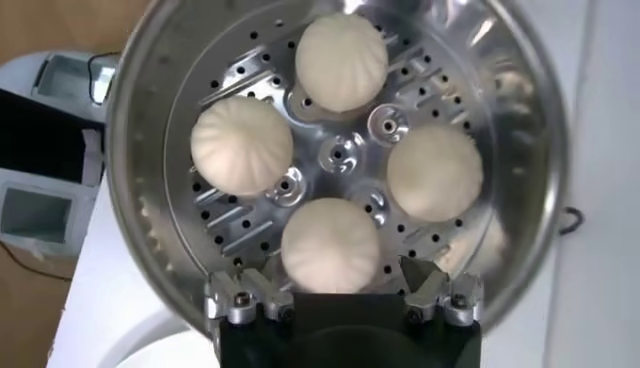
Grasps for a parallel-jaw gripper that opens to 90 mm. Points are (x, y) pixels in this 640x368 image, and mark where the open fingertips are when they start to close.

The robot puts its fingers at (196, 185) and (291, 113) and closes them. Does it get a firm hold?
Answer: Yes

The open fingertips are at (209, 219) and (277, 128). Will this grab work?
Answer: No

